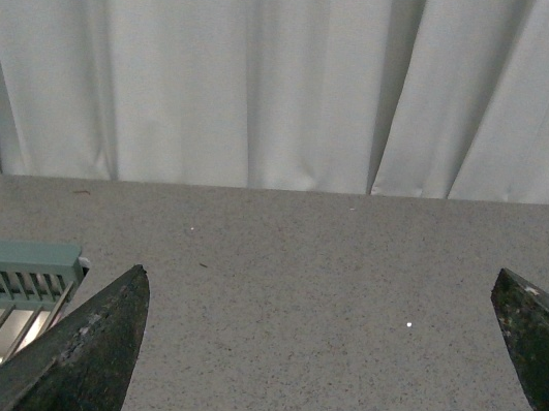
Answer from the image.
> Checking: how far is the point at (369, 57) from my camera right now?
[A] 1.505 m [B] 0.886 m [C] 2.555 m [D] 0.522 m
D
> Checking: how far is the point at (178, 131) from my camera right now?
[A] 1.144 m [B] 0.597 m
B
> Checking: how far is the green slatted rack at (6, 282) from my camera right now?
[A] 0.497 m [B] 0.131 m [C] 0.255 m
A
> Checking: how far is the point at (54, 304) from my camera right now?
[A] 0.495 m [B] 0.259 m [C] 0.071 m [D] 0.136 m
A
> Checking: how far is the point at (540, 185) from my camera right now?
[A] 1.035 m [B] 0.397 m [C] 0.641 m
C
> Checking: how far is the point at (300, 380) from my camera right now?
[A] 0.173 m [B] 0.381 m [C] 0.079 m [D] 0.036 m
B
